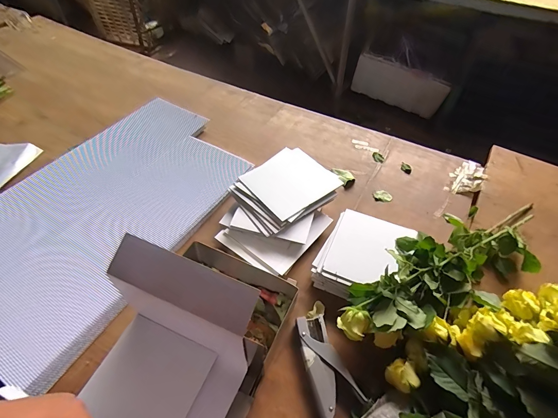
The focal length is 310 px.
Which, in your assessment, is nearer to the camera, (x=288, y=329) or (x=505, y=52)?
(x=288, y=329)

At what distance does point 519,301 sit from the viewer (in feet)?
1.638

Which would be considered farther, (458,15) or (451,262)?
(458,15)

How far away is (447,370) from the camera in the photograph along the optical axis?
0.462 meters

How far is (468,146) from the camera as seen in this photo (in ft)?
6.279

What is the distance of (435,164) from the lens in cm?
80.9

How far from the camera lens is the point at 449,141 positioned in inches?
77.41

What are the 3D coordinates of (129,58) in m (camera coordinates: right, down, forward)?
(-0.539, -0.541, 1.123)

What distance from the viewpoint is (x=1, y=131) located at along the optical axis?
918 millimetres

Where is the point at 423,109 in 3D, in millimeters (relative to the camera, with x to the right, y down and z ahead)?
(923, -634, 1984)

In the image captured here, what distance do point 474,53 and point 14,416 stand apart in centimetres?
214.0

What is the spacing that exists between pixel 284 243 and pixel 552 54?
68.63 inches

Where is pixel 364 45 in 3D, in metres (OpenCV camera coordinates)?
(0.554, -1.057, 2.015)

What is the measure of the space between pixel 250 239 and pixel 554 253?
63.0cm

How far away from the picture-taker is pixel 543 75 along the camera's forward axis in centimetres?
155.0

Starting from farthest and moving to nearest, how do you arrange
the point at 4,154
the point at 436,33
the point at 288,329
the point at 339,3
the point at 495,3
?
the point at 339,3 → the point at 436,33 → the point at 495,3 → the point at 4,154 → the point at 288,329

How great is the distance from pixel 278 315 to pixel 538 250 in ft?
1.844

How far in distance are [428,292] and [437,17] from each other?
5.490 feet

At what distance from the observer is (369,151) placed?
843mm

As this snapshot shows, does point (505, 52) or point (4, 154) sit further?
point (505, 52)

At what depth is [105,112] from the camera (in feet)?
3.763

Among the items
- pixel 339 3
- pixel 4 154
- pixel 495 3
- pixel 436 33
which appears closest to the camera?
pixel 4 154

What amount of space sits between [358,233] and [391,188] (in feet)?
0.684
